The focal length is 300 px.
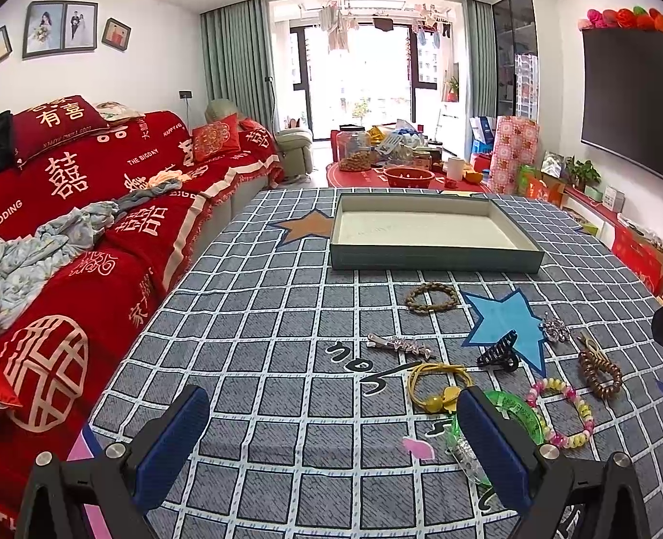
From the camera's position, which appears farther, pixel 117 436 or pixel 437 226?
pixel 437 226

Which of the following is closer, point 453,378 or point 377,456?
point 377,456

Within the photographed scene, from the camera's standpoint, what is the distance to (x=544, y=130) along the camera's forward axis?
2.06 m

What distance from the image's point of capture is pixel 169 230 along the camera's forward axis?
3.279 feet

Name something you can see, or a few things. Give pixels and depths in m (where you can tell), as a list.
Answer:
- empty teal box [435,231]: 0.453 m
- brown coil bracelet [600,373]
- red-covered sofa [124,266]: 0.754 m
- green bangle [518,413]
- wooden bead bracelet [431,297]
- silver hair clip [399,344]: 0.247 m

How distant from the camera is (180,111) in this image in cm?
240.4

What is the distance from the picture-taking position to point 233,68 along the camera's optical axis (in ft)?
9.20

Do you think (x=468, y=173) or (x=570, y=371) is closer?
(x=570, y=371)

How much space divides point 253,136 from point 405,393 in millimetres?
2348

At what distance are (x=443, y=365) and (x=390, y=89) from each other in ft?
16.49

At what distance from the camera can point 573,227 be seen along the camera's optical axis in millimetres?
487

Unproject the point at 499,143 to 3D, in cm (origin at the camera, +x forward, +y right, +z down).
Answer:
(226.5, 153.8, -121.1)

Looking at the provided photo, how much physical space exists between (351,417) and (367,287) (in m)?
0.17

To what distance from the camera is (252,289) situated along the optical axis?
1.148 feet

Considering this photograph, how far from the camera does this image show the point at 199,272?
39.1cm

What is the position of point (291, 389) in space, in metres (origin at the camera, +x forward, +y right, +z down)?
(0.223, -0.032, 0.095)

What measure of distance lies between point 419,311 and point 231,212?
4.974 feet

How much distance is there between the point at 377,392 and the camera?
8.42 inches
